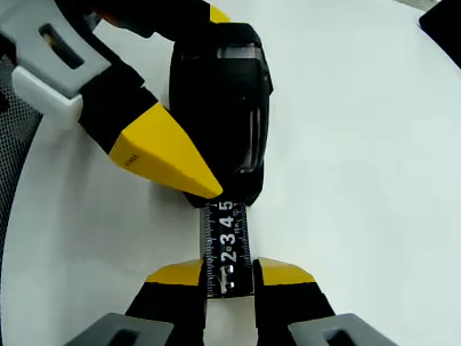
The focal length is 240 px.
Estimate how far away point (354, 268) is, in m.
0.117
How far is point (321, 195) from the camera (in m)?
0.145
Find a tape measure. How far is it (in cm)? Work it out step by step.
Location: (225, 232)
Endpoints: (203, 250), (249, 246)
Span in the image = √((249 - 203)² + (250 - 246)²) = 46 px
Actual span ≈ 2.3 cm
Depth = focal length · actual span / span in the image = 240 · 2.3 / 46 = 12.0 cm
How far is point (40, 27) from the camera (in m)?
0.063
